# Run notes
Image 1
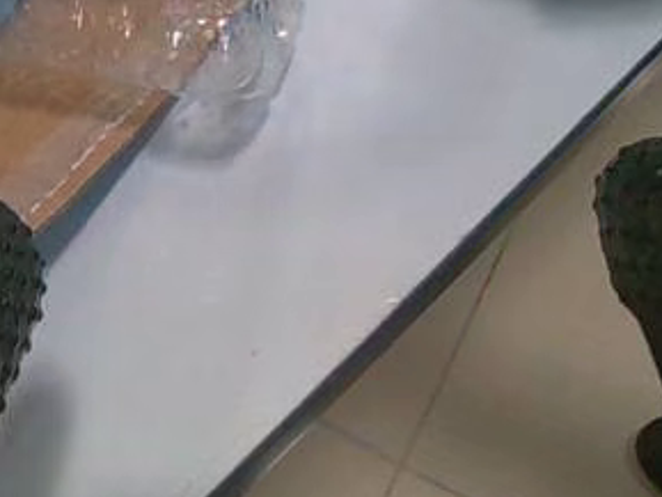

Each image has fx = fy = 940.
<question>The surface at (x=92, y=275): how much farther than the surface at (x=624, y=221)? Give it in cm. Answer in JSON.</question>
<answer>{"answer_cm": 8}</answer>
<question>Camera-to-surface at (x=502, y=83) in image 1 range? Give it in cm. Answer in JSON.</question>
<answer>{"answer_cm": 19}</answer>
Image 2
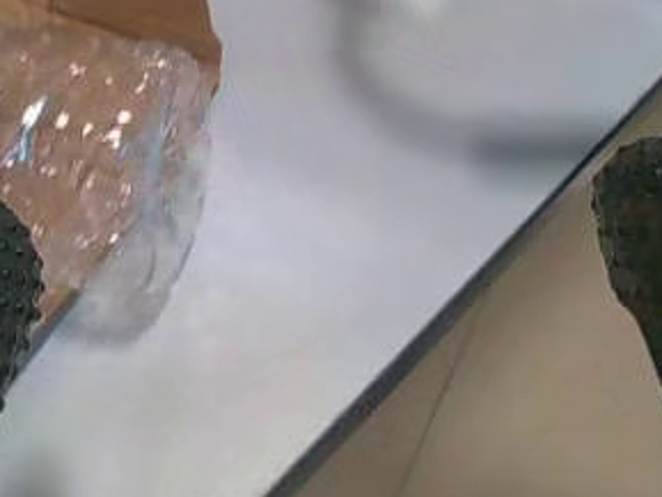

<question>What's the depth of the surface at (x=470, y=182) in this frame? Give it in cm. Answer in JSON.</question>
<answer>{"answer_cm": 22}</answer>
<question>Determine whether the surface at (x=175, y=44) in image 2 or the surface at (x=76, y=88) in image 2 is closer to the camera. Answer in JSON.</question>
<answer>{"answer": "surface at (x=76, y=88) in image 2"}</answer>
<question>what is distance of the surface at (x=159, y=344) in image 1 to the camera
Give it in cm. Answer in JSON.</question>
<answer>{"answer_cm": 17}</answer>
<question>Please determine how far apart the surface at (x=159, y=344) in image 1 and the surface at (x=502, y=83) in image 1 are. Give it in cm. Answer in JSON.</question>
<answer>{"answer_cm": 9}</answer>
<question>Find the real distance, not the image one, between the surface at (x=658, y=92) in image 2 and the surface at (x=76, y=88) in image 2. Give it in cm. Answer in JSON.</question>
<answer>{"answer_cm": 15}</answer>
